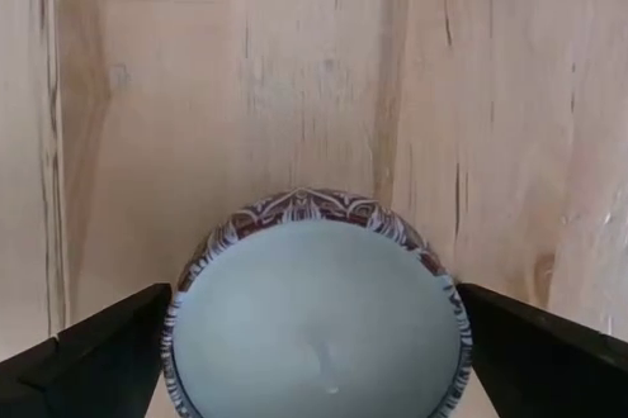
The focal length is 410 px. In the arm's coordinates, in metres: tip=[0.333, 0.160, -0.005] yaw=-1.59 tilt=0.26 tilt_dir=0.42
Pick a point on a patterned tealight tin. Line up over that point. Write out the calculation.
Patterned tealight tin: at (314, 337)
Spot straight below the gripper: (323, 298)
Error right in the picture ≈ -0.002 m
Error up in the picture ≈ -0.003 m
Picture right, in the arm's axes = (cos(yaw), sin(yaw)) = (cos(-1.59), sin(-1.59)) = (-0.019, -1.000)
Picture up, in the arm's axes = (-sin(yaw), cos(yaw)) = (1.000, -0.019)
Move = error right · picture right + error up · picture up = -0.002 · (-0.019, -1.000) + (-0.003) · (1.000, -0.019) = (-0.003, 0.002) m
Target = tip + move = (0.333, 0.160) + (-0.003, 0.002) = (0.330, 0.162) m
Length of the move = √((-0.003)² + 0.002²) = 0.004 m
Already lined up (within 0.02 m)? 0.004 < 0.02, so yes
